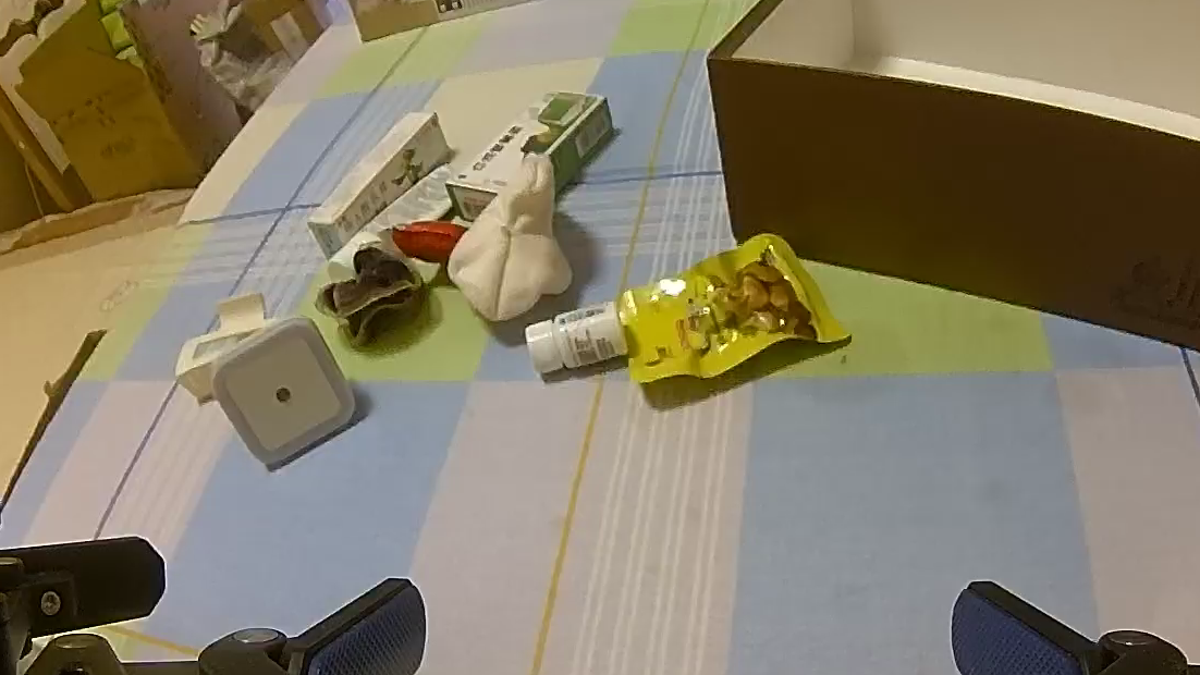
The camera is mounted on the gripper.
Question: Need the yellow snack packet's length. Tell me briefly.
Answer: Around 99 mm long.

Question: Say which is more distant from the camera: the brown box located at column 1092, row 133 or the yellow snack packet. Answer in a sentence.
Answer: The yellow snack packet is more distant.

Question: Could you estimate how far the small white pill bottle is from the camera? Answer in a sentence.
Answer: It's 395 mm away.

